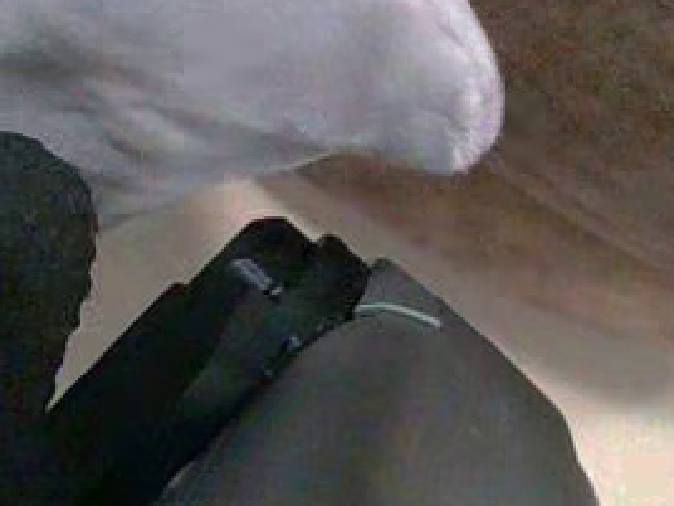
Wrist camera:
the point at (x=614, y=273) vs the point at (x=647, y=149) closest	The point at (x=647, y=149)
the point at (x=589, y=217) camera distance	0.371 m
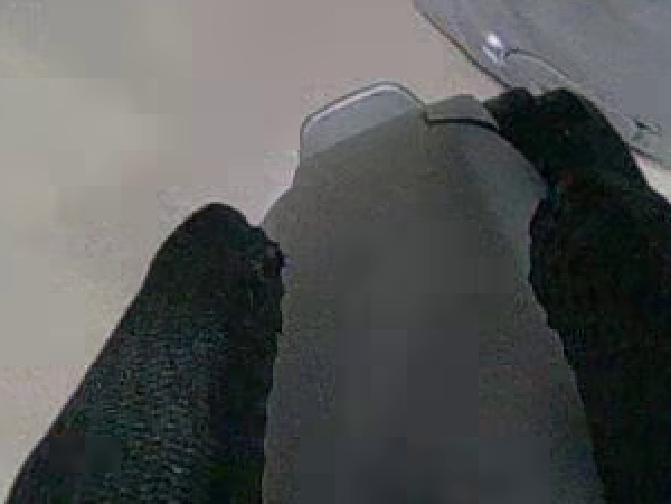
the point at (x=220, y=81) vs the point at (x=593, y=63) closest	The point at (x=593, y=63)
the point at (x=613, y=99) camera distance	0.472 m
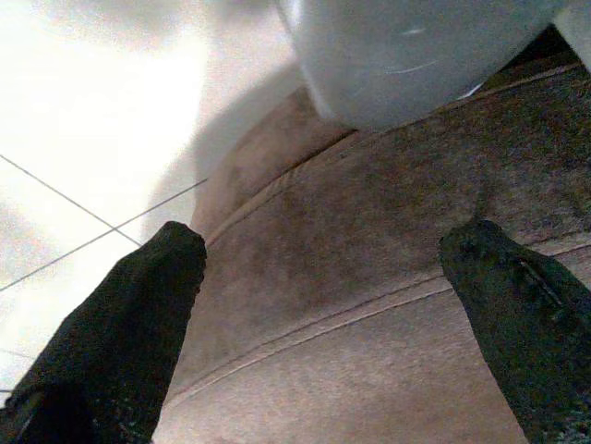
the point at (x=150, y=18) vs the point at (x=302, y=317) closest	The point at (x=302, y=317)
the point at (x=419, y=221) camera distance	0.233 m
